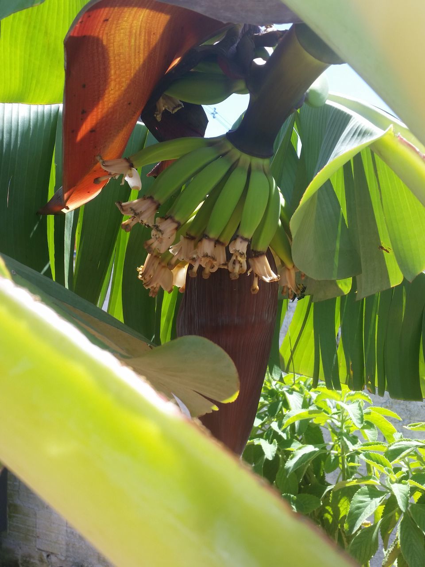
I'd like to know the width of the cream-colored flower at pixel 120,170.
~0.026m
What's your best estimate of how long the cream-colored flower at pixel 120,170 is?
~0.056m
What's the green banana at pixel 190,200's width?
~0.023m
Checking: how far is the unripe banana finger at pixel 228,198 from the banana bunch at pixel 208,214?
~0.042m
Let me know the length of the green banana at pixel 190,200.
~0.144m
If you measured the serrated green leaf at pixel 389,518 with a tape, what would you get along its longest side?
~0.107m
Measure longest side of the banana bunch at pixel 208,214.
~0.282m
